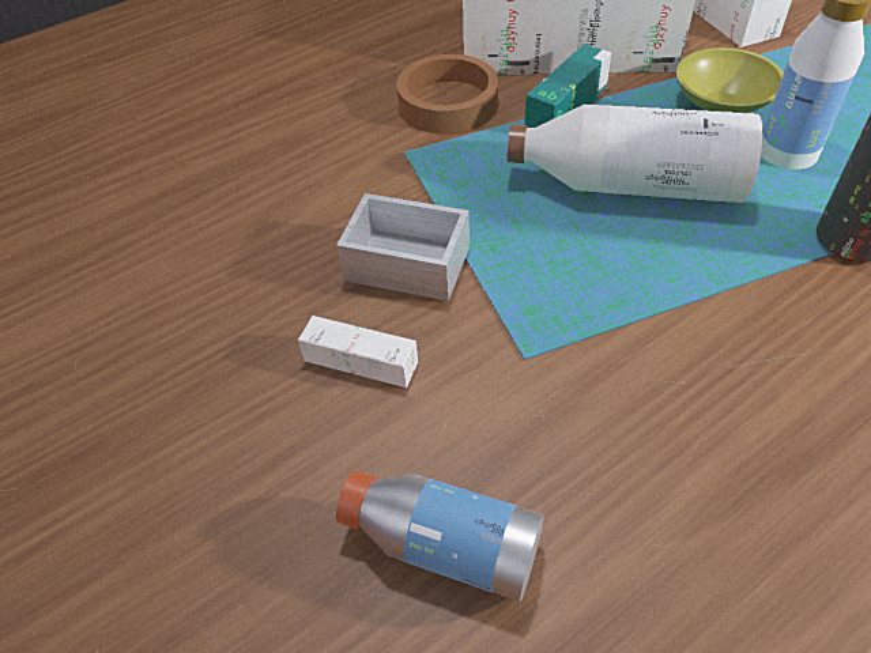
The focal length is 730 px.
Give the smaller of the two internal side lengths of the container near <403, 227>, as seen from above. 4.8 centimeters
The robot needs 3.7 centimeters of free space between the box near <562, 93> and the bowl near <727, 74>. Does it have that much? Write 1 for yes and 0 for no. 1
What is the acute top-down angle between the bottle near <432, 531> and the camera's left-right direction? 20°
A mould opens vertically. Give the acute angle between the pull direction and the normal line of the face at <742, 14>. 89°
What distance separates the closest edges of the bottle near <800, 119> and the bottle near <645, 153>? 2.8 centimeters
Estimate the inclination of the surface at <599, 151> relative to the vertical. 33°
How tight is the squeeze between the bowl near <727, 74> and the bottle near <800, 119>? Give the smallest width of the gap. 1.0 centimeters
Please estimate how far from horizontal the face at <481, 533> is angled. 14°
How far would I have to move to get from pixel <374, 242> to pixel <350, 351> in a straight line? 12.1 centimeters
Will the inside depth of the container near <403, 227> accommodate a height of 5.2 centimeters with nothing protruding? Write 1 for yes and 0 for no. 0
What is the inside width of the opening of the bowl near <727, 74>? 8.4 centimeters
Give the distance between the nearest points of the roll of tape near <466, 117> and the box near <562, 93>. 3.7 centimeters
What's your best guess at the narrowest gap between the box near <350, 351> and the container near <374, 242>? 5.4 centimeters
